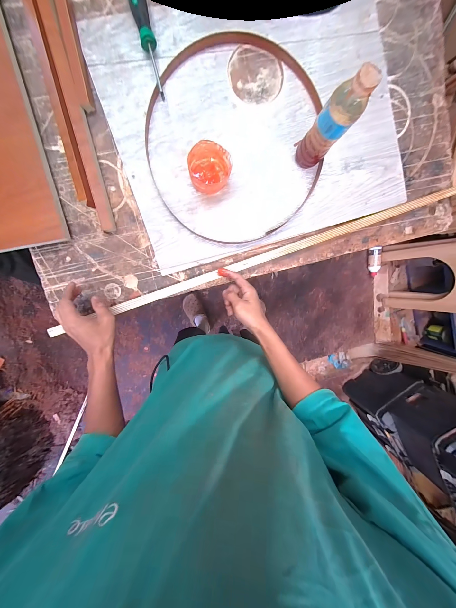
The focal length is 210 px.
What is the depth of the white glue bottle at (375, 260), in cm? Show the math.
Opposite edges: (375, 246), (373, 276)
Physical span ≈ 19.9 cm
Span in the image = √((375 − 373)² + (276 − 246)²) = 30 px
Depth = focal length × physical span ÷ span in the image = 210 × 19.9 ÷ 30 = 139.3 cm
